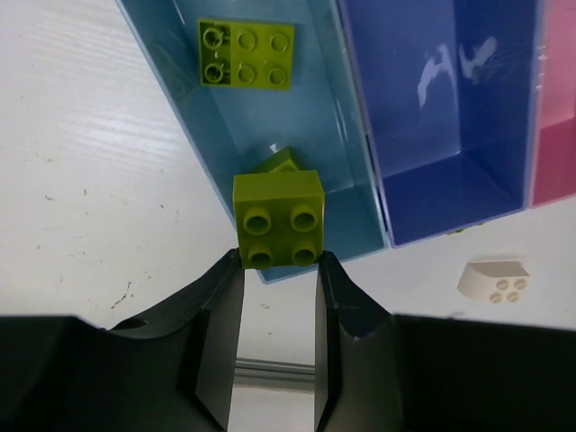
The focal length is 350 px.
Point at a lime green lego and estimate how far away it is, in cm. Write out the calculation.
Position in the image: (243, 54)
Edges: (200, 51), (291, 57)
Size in the image = sqrt((291 - 200)**2 + (57 - 51)**2) = 91 px
Actual size ~ 4.6 cm
Depth = focal length * actual size / size in the image = 350 * 4.6 / 91 = 17.7 cm
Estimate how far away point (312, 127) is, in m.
0.223
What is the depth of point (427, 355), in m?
0.032
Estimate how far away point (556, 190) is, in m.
0.188
